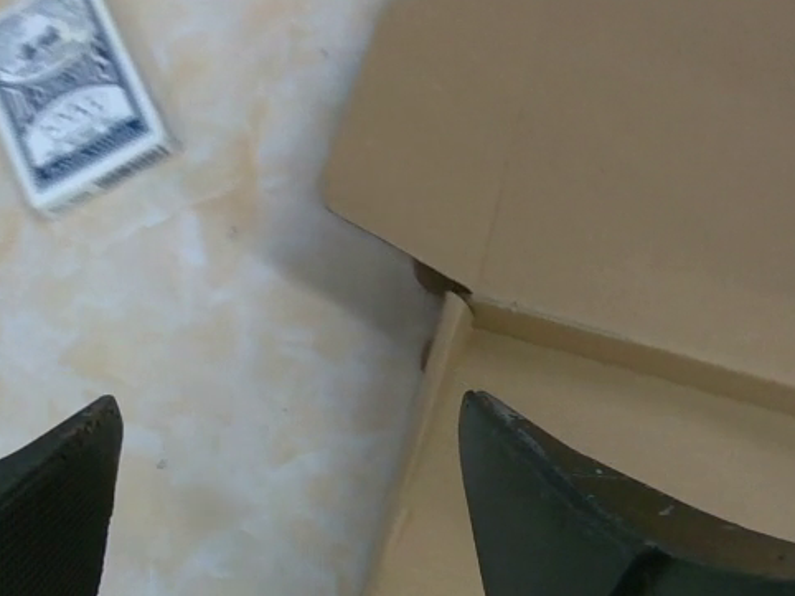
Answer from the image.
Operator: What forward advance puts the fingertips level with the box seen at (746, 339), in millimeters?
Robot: 54 mm.
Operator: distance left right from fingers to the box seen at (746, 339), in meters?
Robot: Right by 0.138 m.
